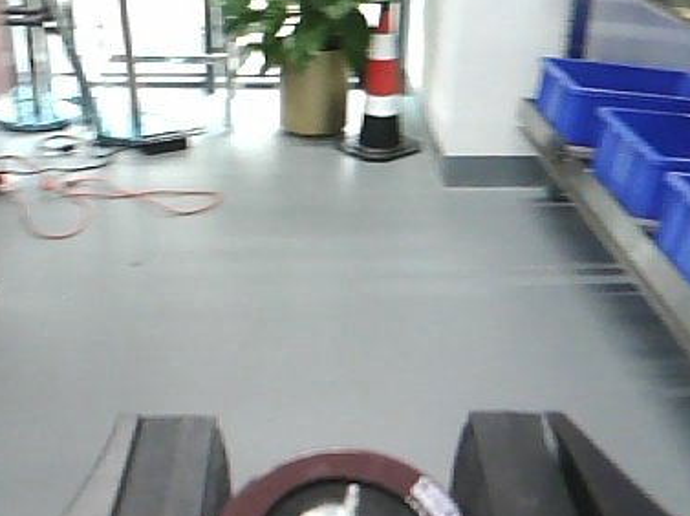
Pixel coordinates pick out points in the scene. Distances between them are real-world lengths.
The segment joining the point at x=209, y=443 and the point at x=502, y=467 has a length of 0.04 meters.
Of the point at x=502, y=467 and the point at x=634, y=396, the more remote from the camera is the point at x=634, y=396.
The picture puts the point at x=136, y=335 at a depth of 2.15 meters.
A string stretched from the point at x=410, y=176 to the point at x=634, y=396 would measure 1.33 meters.
